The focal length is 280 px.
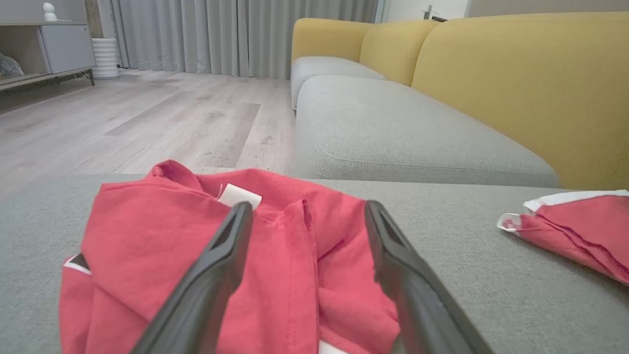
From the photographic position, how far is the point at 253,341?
13.0 cm

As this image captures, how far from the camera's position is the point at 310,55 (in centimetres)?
262.7

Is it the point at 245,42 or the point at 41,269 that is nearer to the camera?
the point at 41,269

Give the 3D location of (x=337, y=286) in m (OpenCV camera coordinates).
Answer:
(0.015, 0.073, 0.187)

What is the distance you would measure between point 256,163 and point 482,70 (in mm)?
935

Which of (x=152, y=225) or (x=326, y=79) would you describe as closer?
(x=152, y=225)

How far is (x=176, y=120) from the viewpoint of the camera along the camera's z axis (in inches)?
66.57

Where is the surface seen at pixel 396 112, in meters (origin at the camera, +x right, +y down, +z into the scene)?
(0.223, -0.174, 0.777)

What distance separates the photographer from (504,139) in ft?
2.326

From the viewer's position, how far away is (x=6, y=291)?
17.8 centimetres

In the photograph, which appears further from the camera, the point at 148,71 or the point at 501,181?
the point at 148,71

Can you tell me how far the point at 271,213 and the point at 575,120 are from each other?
2.586ft

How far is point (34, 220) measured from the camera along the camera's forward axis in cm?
25.7

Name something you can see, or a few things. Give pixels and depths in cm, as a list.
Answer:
- yellow sofa [542, 82]: 75.1 cm
- wooden floor [109, 122]: 155.8 cm

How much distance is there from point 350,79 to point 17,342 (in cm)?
131.3

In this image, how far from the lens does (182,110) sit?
1880mm

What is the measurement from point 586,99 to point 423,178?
44.2 centimetres

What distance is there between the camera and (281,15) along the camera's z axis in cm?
318.2
